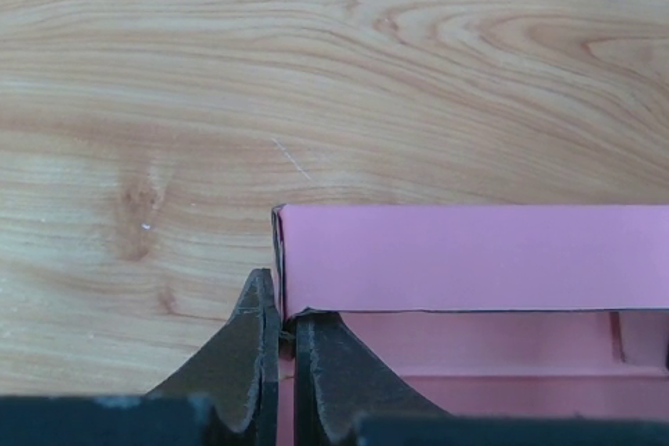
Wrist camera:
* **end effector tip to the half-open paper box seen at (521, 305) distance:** 61 mm
